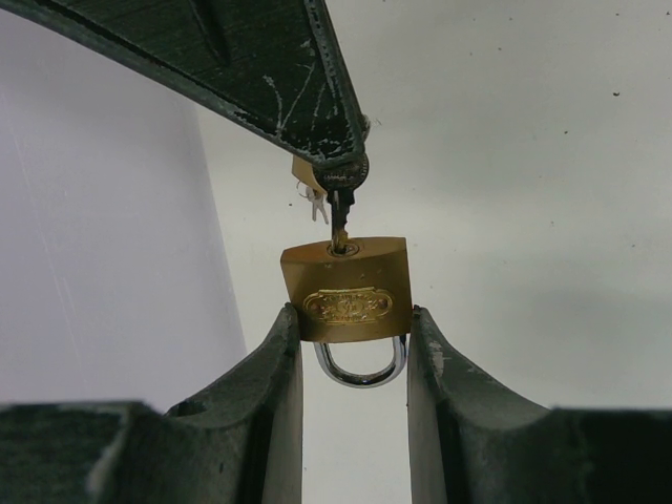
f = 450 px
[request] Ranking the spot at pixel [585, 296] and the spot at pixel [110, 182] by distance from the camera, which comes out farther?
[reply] the spot at pixel [110, 182]
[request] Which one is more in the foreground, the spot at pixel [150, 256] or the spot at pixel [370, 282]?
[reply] the spot at pixel [370, 282]
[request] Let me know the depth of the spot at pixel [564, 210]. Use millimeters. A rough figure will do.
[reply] 318 mm
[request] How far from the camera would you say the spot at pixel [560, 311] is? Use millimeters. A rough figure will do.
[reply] 339 mm
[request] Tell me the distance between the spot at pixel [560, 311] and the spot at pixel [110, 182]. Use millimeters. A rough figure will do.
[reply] 630 mm
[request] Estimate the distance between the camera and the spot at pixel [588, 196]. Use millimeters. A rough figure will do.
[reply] 302 mm
